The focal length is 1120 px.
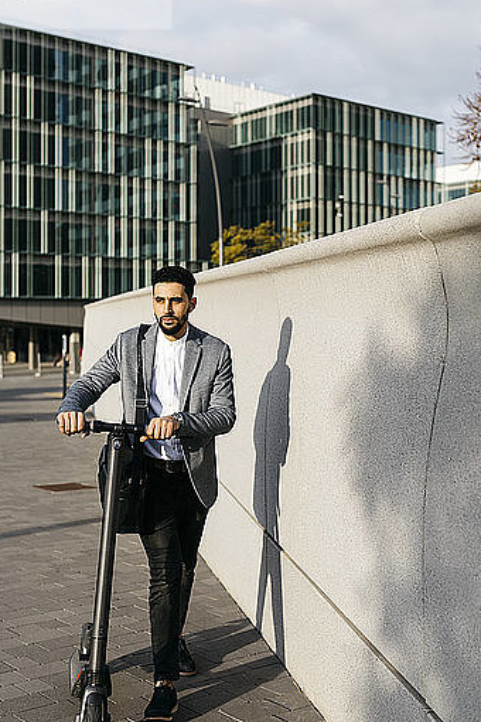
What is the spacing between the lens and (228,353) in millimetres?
4926

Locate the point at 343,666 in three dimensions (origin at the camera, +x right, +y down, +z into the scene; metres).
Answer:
(0.41, 1.21, 4.46)

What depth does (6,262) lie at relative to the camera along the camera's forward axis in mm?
71709

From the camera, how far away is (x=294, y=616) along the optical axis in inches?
210

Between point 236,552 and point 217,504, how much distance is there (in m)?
1.04

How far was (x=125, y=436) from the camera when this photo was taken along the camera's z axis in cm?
449

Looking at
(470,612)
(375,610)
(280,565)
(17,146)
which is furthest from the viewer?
(17,146)

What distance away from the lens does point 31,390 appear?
4065cm

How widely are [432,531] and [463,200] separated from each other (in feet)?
3.37

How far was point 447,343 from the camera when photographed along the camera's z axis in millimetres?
3378

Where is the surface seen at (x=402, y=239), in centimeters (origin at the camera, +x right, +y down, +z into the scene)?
(54, -40, 372)

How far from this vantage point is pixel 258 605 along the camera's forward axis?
6.25m

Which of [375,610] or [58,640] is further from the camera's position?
[58,640]

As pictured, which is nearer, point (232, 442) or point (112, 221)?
point (232, 442)

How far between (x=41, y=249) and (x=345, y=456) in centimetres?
7080

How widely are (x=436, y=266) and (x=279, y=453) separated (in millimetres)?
2477

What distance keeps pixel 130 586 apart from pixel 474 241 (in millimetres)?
4935

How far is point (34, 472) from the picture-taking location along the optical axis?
14.5 m

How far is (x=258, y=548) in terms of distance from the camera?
20.8 feet

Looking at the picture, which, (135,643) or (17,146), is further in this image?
(17,146)

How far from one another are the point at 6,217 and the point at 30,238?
7.03 ft

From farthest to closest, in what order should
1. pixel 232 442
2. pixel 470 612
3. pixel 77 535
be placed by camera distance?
pixel 77 535
pixel 232 442
pixel 470 612

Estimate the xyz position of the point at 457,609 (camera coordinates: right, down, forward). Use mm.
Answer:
(623, 713, 3219)
